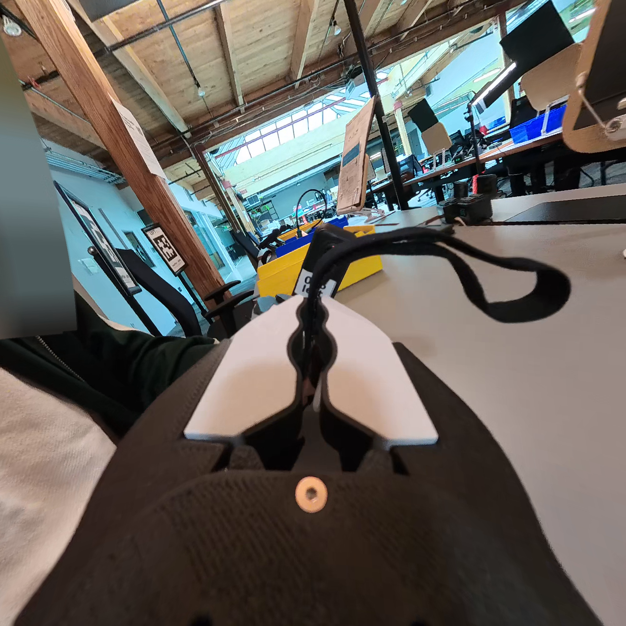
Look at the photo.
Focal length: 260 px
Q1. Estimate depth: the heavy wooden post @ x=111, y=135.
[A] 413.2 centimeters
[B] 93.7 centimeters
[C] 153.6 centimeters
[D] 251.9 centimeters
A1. C

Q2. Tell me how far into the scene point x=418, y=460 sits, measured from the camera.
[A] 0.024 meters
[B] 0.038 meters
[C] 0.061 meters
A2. C

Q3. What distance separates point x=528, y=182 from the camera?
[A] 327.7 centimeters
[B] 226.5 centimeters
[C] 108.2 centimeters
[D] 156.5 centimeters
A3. B

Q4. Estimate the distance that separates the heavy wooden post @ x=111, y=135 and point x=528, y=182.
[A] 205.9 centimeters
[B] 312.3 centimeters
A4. B

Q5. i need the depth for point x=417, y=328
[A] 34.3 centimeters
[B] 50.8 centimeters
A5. A

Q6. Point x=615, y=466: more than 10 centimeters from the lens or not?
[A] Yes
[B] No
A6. A

